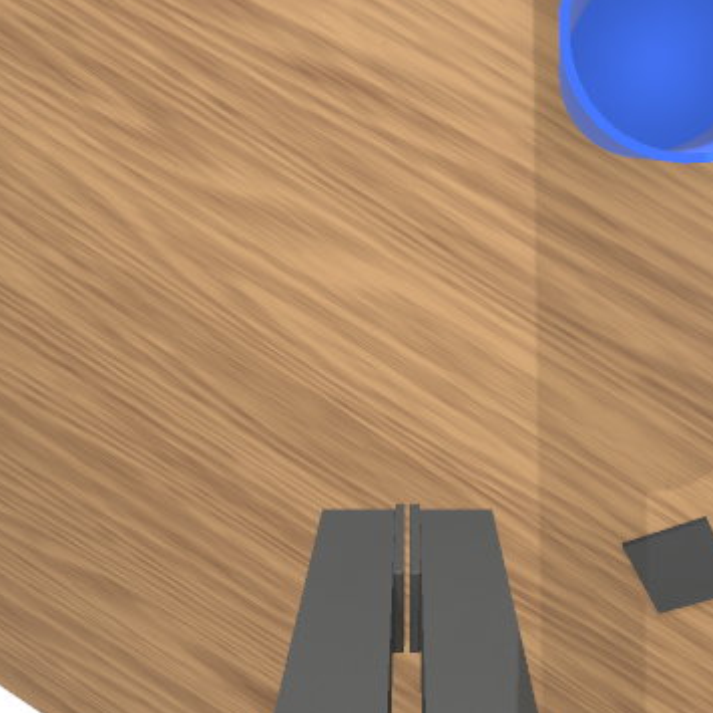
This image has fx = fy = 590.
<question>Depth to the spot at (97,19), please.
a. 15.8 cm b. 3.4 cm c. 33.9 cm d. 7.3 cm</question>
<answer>c</answer>
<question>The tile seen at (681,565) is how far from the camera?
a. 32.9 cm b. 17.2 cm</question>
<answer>a</answer>
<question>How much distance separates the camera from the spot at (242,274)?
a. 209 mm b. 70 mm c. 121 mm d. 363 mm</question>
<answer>d</answer>
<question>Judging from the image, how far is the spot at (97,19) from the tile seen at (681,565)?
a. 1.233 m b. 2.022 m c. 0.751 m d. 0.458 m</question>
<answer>d</answer>
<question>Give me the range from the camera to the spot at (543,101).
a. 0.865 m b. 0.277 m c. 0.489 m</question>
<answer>b</answer>
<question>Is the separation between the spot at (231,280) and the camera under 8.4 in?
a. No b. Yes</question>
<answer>a</answer>
